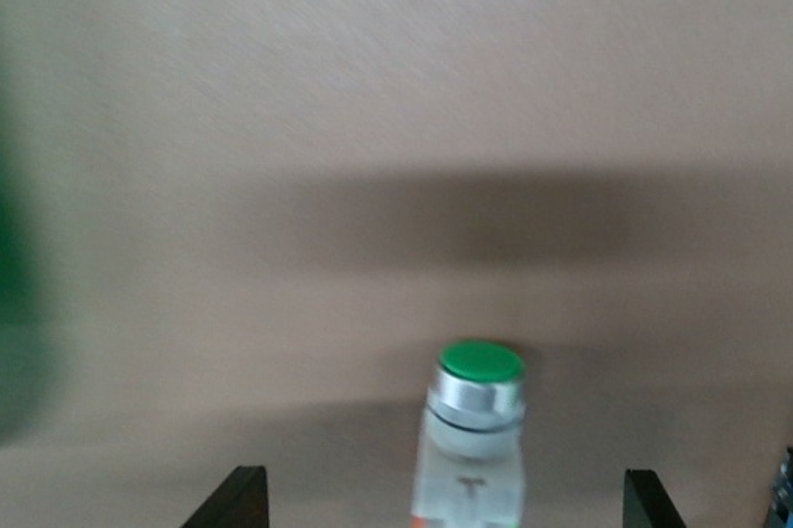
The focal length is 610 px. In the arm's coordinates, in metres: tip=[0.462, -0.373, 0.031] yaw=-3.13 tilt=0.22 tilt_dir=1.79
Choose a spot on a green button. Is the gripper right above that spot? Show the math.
Green button: at (472, 475)
Spot straight below the gripper: (448, 460)
Error right in the image ≈ 0.007 m
Error up in the image ≈ -0.004 m
Image right, in the arm's axes = (cos(yaw), sin(yaw)) = (cos(-3.13), sin(-3.13)) = (-1.000, -0.012)
Image up, in the arm's axes = (-sin(yaw), cos(yaw)) = (0.012, -1.000)
Move = error right * image right + error up * image up = 0.007 * (-1.000, -0.012) + (-0.004) * (0.012, -1.000) = (-0.007, 0.004) m
New position = tip + move = (0.462, -0.373) + (-0.007, 0.004) = (0.455, -0.369) m
Distance to move = sqrt((-0.007)^2 + 0.004^2) = 0.008 m
Lined up (within 0.02 m)? 0.008 < 0.02, so yes
